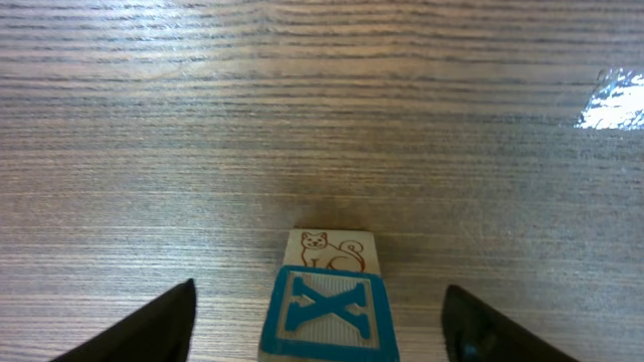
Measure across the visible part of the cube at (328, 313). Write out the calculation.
Real size: about 3.0 cm
Opposite edges: (268, 313), (390, 313)
Size in pixels = 390 - 268 = 122 px
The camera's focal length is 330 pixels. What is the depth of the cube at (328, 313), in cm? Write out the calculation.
Distance from the camera = focal length * real size / size in pixels = 330 * 3.0 / 122 = 8.1 cm
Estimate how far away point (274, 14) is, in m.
0.097
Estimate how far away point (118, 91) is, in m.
0.108
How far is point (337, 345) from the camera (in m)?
0.070
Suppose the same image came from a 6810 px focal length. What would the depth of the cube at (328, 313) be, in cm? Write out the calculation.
Distance from the camera = focal length * real size / size in pixels = 6810 * 3.0 / 122 = 167.5 cm
